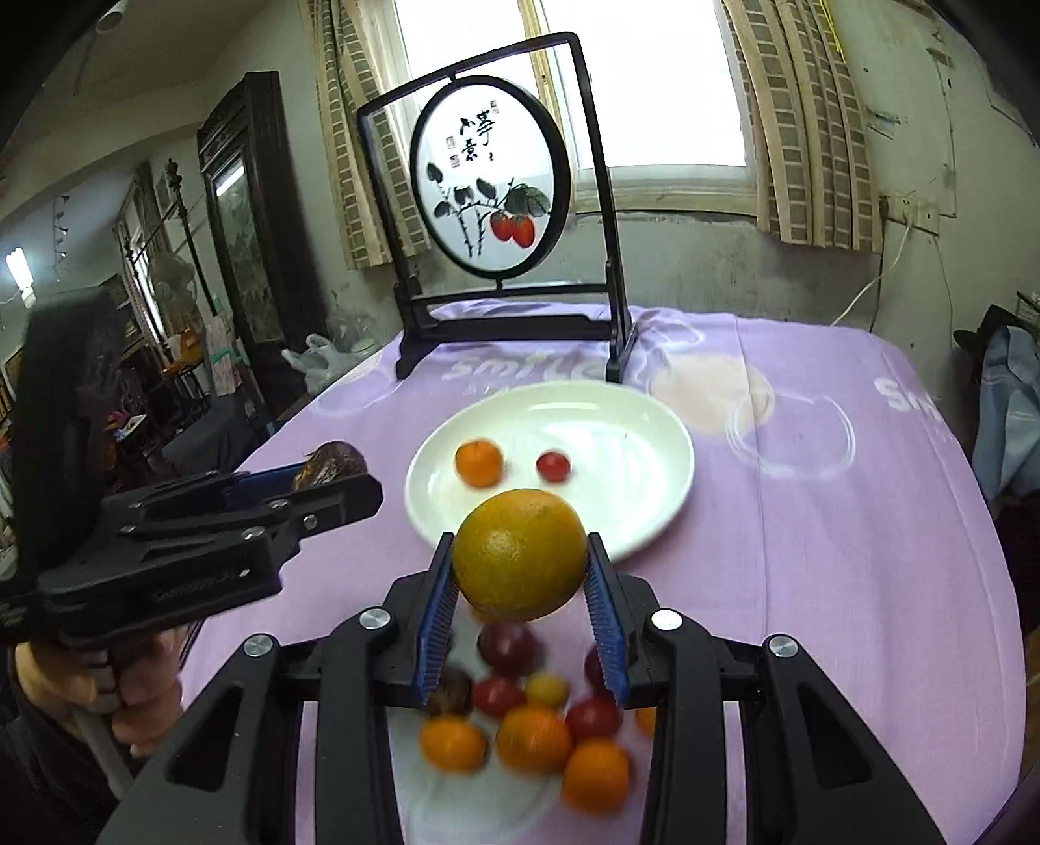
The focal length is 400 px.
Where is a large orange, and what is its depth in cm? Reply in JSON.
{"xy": [532, 740], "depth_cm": 16.6}
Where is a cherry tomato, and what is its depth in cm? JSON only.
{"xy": [496, 697], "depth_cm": 19.8}
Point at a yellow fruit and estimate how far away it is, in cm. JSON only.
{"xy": [518, 556], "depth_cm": 10.0}
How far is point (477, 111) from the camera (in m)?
0.37
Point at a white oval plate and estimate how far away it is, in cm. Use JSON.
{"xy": [630, 450], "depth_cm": 37.7}
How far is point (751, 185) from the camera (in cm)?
76.4
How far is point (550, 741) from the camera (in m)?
0.17
